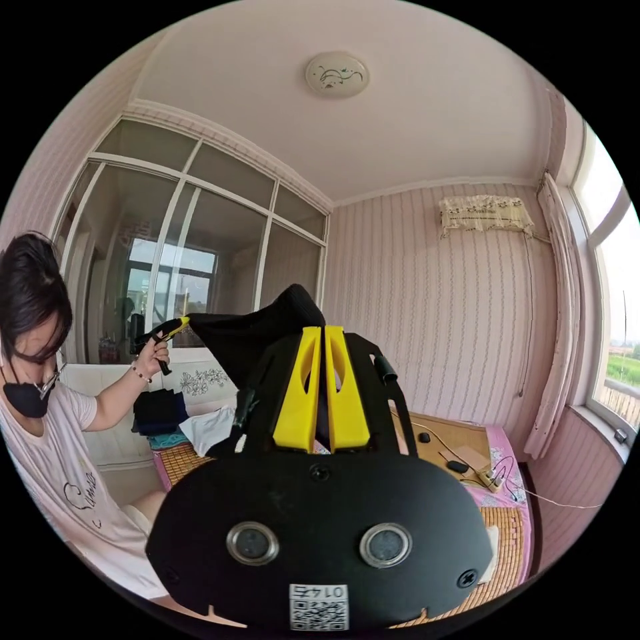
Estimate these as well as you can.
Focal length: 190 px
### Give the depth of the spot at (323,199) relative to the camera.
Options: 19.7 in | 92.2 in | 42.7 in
92.2 in

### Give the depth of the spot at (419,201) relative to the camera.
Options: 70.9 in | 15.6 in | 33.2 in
70.9 in

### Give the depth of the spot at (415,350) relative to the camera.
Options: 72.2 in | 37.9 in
72.2 in

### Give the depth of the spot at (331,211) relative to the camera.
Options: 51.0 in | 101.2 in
101.2 in

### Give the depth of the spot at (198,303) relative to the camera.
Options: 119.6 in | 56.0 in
56.0 in

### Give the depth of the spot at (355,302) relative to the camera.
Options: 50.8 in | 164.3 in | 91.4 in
91.4 in

